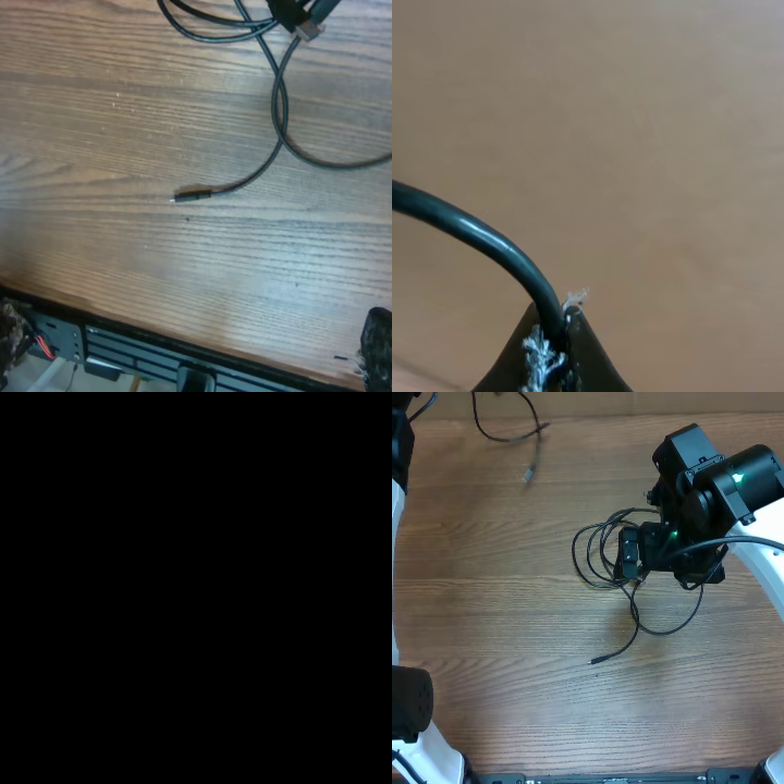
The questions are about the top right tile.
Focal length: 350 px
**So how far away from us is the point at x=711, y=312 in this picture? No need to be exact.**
43 cm.

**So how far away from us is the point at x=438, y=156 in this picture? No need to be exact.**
29 cm.

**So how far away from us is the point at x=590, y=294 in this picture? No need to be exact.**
40 cm.

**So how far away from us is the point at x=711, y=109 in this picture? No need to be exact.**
28 cm.

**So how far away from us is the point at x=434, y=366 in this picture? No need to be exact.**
50 cm.

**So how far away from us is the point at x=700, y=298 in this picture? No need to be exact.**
41 cm.

